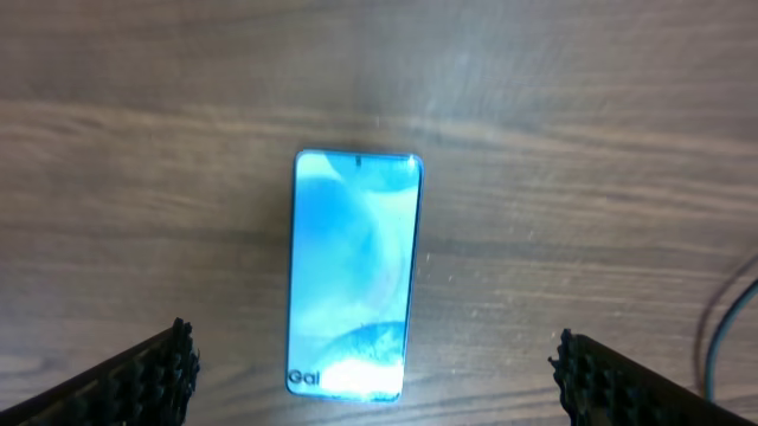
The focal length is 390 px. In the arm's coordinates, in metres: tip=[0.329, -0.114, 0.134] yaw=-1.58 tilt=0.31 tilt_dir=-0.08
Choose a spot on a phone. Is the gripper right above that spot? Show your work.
Phone: at (357, 199)
Where the gripper would land: (373, 236)
Error right in the image ≈ -0.009 m
Error up in the image ≈ 0.022 m
Image right, in the arm's axes = (cos(yaw), sin(yaw)) = (cos(-1.58), sin(-1.58)) = (-0.009, -1.000)
Image up, in the arm's axes = (-sin(yaw), cos(yaw)) = (1.000, -0.009)
Move = error right × image right + error up × image up = -0.009 × (-0.009, -1.000) + 0.022 × (1.000, -0.009) = (0.022, 0.009) m
Goal = tip + move = (0.329, -0.114) + (0.022, 0.009) = (0.351, -0.105) m
Distance to move = √(0.022² + 0.009²) = 0.024 m
Lined up (within 0.02 m)? 0.024 ≥ 0.02, so no
